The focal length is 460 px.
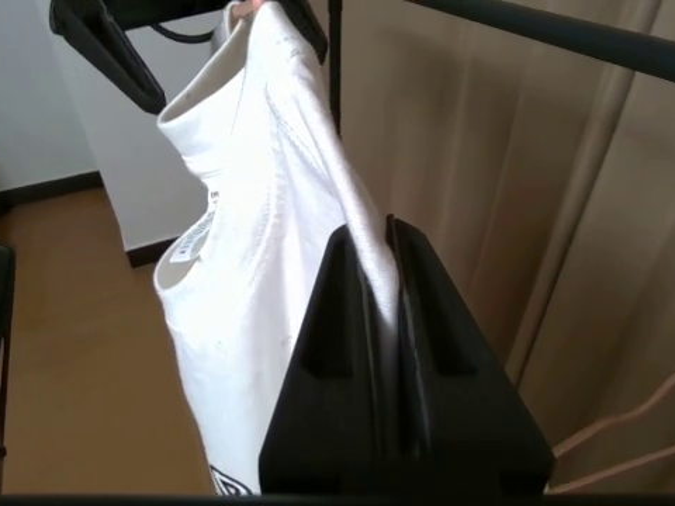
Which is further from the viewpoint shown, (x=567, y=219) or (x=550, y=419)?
(x=550, y=419)

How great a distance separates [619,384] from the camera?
34.27 inches

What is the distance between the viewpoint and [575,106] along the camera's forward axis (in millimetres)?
701

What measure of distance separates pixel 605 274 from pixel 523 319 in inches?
10.40

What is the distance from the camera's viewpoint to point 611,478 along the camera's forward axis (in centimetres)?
99.6

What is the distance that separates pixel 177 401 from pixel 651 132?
1.344 m

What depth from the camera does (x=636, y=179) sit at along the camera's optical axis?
667mm

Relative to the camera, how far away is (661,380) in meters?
0.781

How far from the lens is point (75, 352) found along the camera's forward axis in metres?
1.514

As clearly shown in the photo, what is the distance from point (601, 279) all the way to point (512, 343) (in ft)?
1.144

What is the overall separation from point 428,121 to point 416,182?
18.2cm

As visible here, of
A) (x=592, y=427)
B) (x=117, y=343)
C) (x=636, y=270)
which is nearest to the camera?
(x=636, y=270)

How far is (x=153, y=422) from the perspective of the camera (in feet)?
4.340

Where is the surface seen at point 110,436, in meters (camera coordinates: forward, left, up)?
(1.287, 0.650, -0.526)

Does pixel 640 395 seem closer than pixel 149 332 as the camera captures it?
Yes

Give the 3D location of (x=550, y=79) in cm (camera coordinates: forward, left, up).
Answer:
(71.2, -33.9, 27.6)

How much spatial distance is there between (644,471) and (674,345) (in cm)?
34.5

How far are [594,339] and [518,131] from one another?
0.432m

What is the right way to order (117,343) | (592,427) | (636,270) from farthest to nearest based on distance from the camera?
(117,343)
(592,427)
(636,270)

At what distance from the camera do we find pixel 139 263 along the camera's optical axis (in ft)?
6.068

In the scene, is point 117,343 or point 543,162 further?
point 117,343

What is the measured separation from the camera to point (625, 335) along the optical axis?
31.80 inches

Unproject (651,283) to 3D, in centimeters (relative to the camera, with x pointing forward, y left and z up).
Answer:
(72.1, -50.9, -4.9)
